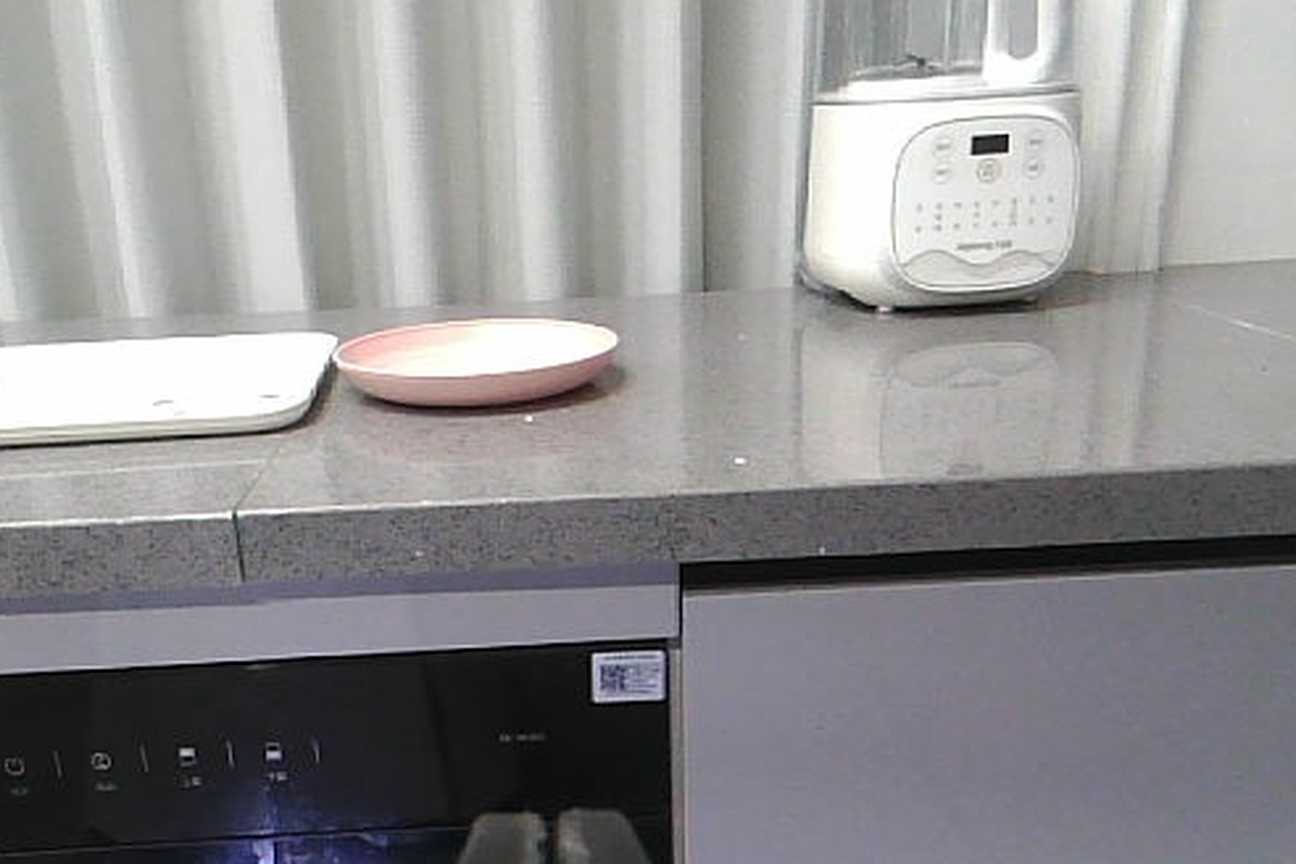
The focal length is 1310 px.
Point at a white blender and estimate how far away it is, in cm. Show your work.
Pixel: (941, 175)
Edges: (810, 150), (1076, 150)
Size in pixels = 1076 − 810 = 266 px
Real size ≈ 21.3 cm
Depth = focal length × real size ÷ size in pixels = 1310 × 21.3 ÷ 266 = 104.9 cm
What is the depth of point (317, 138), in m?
1.22
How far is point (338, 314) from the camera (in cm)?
122.3
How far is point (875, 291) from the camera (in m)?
1.08
